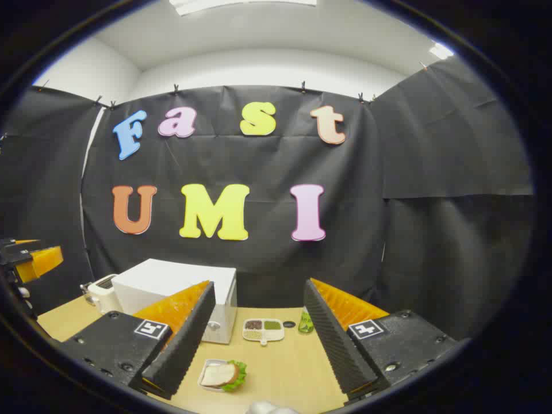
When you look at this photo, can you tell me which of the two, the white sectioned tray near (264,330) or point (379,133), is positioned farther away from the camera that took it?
point (379,133)

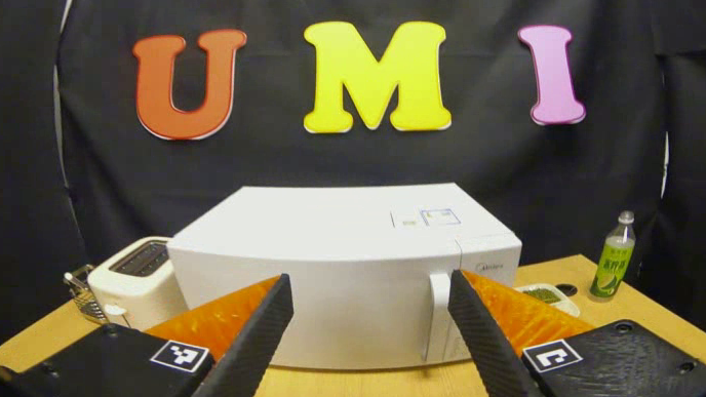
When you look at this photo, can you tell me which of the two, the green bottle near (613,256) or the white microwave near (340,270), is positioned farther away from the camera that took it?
the green bottle

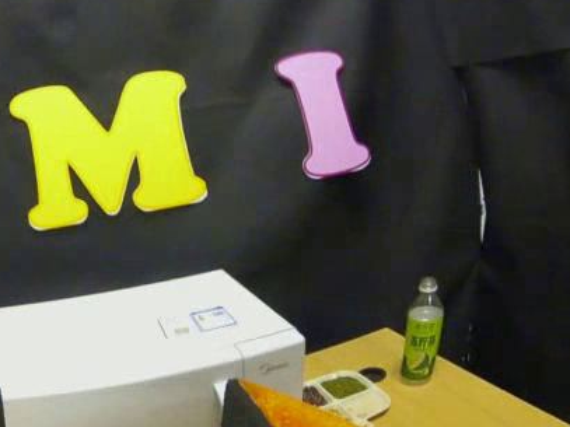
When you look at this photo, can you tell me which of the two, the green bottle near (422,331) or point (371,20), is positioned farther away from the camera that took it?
point (371,20)

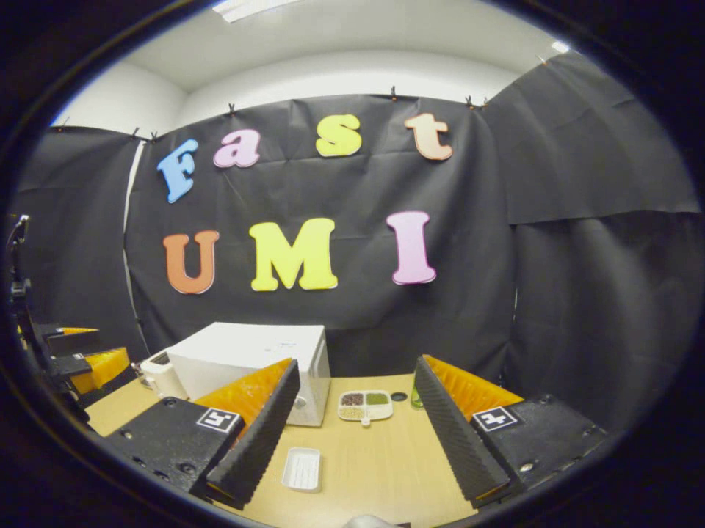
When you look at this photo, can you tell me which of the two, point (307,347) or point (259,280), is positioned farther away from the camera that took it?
point (259,280)

